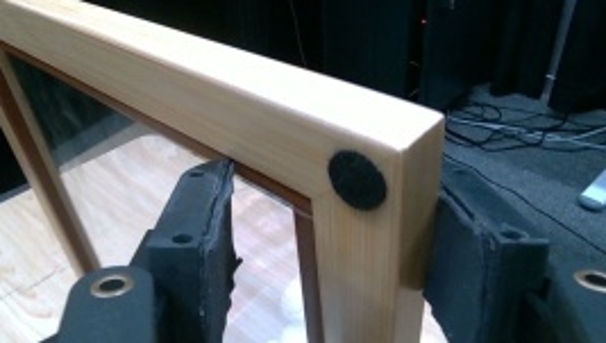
How far away does the spot at 386,64 sit from the point where this was shot in cm? Reply in plain English. -> Approximately 159.2cm.
At what distance from the camera does the spot at 466,71 appear in cm? Reply in plain English. -> About 189.3cm.
What distance is the spot at 198,212 from the camera at in cm? Reply in plain English. -> Roughly 8.0cm from the viewpoint.
Which sits closer to the camera, the spot at 511,71 or the spot at 368,241, in this frame? Reply in plain English. -> It looks like the spot at 368,241 is nearer.
